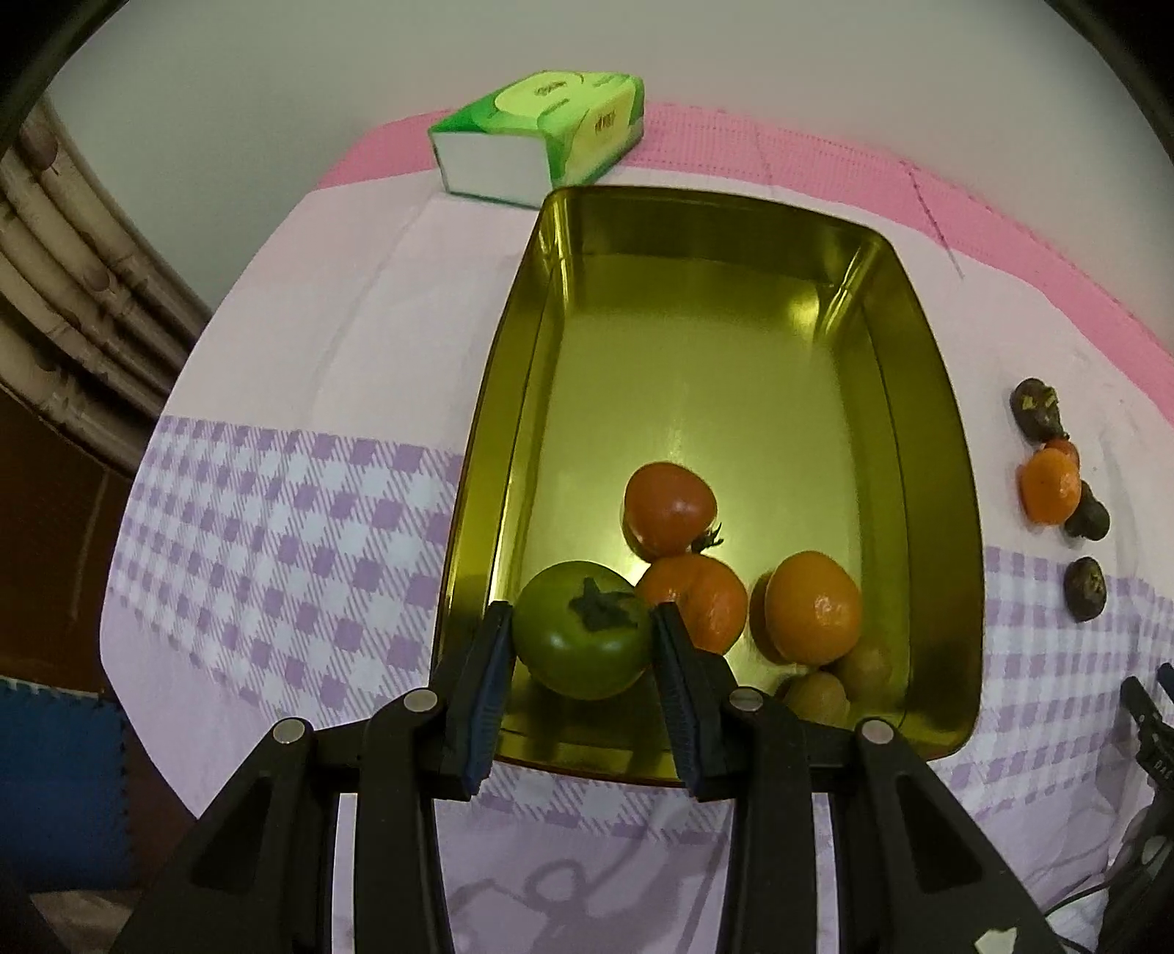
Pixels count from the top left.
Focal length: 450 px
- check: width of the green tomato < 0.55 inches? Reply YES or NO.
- NO
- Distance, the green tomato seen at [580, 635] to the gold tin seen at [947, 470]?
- 6.0 inches
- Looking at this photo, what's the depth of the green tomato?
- 3.9 inches
